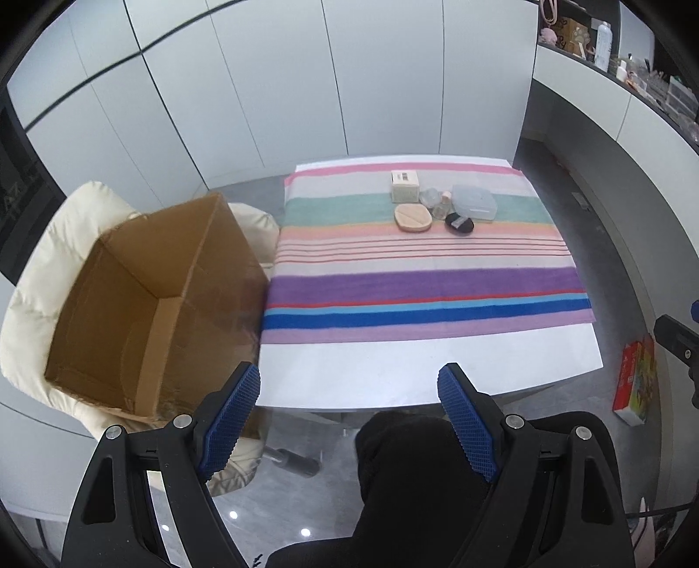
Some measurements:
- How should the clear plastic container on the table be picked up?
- Hold it gently by its sides so the thin plastic isn't squashed.
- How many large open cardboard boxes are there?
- Just one
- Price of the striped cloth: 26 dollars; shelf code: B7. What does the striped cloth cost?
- The striped cloth costs 26 dollars.
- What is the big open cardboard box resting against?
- It is resting on a puffy cream-coloured cushioned seat.
- The peach oval case at x=413, y=218 to the striped cloth at x=419, y=288, how far?
- About 135 millimeters
